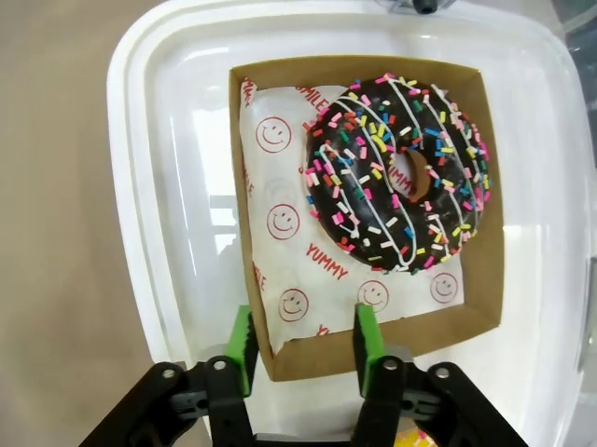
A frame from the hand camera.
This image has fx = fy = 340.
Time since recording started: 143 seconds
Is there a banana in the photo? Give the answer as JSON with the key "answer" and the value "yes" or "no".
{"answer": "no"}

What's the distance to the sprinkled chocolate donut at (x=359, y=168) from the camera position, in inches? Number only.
5.3

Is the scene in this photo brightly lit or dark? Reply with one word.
Bright

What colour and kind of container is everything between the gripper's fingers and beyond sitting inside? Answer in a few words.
A white plastic tub

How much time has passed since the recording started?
143 seconds have passed since the recording started.

